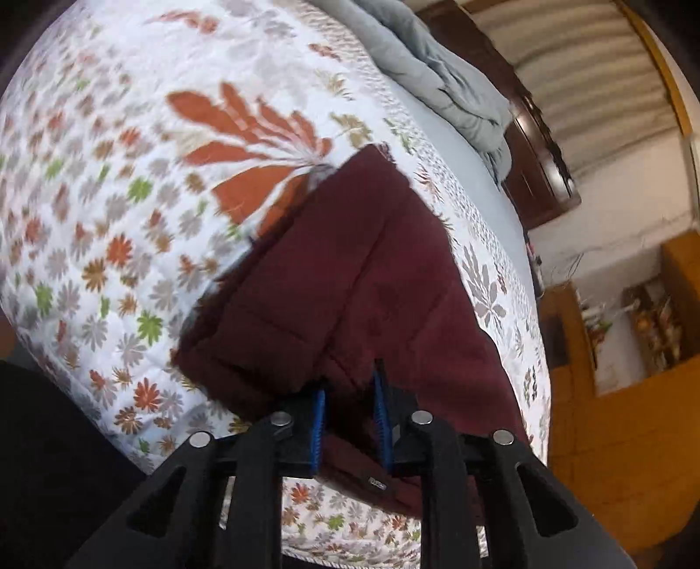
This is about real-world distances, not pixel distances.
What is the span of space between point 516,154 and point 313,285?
198.7cm

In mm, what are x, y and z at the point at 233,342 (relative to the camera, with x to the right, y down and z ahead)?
(-47, 18, 102)

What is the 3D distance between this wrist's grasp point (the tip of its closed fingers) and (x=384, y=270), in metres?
0.066

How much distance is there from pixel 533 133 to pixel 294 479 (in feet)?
6.924

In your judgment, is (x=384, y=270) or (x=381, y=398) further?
(x=384, y=270)

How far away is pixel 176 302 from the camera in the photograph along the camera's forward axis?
102 mm

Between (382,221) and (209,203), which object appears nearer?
(209,203)

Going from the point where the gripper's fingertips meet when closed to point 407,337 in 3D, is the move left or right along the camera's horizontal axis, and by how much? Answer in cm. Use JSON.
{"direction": "right", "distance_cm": 3.9}

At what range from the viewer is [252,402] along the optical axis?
10.5 centimetres

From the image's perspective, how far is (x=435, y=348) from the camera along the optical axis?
0.197m

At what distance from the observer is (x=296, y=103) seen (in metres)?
0.203

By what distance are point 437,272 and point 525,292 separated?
0.866 meters

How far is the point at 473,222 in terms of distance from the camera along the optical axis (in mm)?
566

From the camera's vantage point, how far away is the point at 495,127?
976 millimetres

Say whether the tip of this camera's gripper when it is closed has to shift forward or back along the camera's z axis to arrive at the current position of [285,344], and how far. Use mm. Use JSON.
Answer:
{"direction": "back", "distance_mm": 23}

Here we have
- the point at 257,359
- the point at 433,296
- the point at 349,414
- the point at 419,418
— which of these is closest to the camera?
the point at 419,418

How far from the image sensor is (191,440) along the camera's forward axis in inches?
2.39

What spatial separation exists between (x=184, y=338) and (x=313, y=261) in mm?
71

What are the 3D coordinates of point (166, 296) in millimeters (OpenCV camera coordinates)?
(-81, 0, 99)

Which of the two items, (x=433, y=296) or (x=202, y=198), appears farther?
(x=433, y=296)

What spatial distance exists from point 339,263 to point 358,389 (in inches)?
2.55

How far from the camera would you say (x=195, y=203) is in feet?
0.367

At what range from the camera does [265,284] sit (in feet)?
0.373

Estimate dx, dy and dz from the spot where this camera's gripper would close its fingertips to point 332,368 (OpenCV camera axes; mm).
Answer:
(-8, -2, -7)

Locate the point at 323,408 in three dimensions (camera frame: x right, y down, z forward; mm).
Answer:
(-9, 38, 88)

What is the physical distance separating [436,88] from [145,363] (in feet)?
3.453

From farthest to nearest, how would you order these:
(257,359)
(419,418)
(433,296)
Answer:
(433,296) > (257,359) > (419,418)
